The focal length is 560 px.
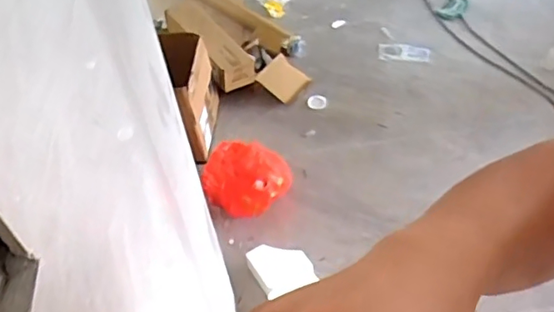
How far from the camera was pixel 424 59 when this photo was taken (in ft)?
7.532

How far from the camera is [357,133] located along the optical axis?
2.090m

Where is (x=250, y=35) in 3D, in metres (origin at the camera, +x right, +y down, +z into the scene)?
(-0.111, -0.497, 2.340)

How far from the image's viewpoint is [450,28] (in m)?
2.369

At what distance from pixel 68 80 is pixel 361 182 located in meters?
1.577

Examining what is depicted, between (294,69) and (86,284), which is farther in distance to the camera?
(294,69)

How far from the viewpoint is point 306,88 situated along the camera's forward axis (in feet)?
7.323

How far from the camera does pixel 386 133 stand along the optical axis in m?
2.085

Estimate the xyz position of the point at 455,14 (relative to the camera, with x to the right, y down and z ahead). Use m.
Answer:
(0.747, -0.592, 2.435)

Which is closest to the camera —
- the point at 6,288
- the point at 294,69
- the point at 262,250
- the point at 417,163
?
the point at 6,288

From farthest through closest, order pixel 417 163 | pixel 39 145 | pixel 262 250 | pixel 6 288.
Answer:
pixel 417 163
pixel 262 250
pixel 39 145
pixel 6 288

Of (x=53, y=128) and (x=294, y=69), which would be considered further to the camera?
(x=294, y=69)

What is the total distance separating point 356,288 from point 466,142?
169.4 cm

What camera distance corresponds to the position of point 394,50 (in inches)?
91.73

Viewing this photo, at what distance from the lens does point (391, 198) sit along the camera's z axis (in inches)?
73.93

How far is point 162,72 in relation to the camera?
3.093 ft

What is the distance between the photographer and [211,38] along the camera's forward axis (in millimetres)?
2098

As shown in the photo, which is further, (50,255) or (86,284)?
(86,284)

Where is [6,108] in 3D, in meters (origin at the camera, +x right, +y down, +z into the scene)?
(-0.155, -0.028, 0.315)

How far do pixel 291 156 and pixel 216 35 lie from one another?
21.04 inches

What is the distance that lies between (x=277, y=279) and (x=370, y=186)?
496 millimetres

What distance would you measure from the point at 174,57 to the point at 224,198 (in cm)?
47.7

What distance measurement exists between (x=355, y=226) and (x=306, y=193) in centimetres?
19.6
